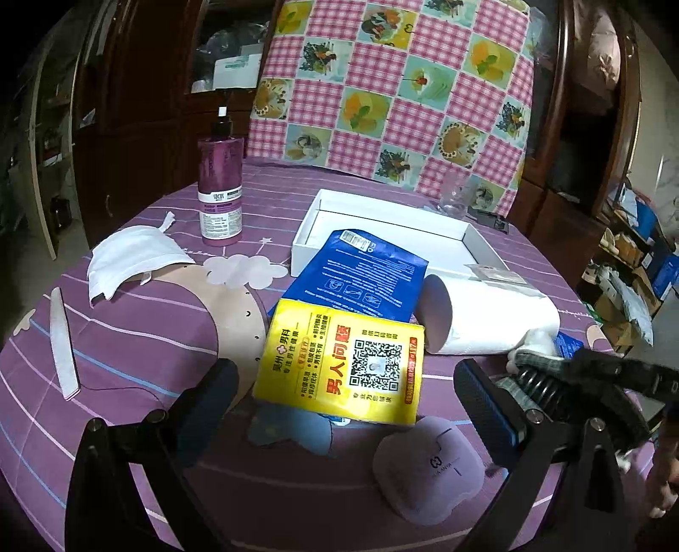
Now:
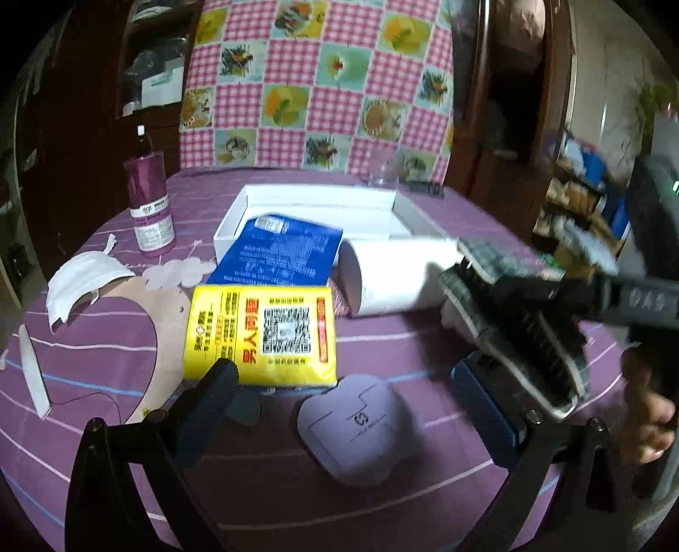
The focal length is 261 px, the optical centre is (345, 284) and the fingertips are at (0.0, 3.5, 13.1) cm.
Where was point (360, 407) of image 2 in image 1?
[436, 450]
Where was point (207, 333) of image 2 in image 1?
[289, 355]
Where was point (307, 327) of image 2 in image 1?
[398, 365]
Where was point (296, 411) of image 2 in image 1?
[372, 447]
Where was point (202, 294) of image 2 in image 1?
[288, 310]
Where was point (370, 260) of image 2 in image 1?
[463, 302]
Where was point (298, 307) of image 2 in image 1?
[391, 343]
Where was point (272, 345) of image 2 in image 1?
[359, 379]
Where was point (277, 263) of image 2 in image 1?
[363, 286]
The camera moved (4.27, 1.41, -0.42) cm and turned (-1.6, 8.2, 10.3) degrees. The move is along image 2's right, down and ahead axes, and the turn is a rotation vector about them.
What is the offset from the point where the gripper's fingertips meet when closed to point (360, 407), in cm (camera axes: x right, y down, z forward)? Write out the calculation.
Match in image 1: (436, 450)
Lens distortion: too large to triangulate
Depth by eye ≈ 13.9 cm
Right of the camera ≈ 0.9 cm
Down from the camera ≈ 7.1 cm
From the fingertips = (right, down, depth) - fingertips = (0.9, 7.1, 13.9) - (0.0, 3.5, 13.1) = (0.9, 3.6, 0.8) cm
Would the fingertips close on that exact spot? no
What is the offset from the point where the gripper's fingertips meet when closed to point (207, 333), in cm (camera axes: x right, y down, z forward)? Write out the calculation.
Match in image 1: (289, 355)
Lens distortion: too large to triangulate
Depth by eye ≈ 15.2 cm
Right of the camera ≈ -9.0 cm
Down from the camera ≈ 3.2 cm
From the fingertips = (right, down, depth) - fingertips = (-9.0, 3.2, 15.2) - (0.0, 3.5, 13.1) = (-9.0, -0.3, 2.1) cm
Would the fingertips close on that exact spot? no
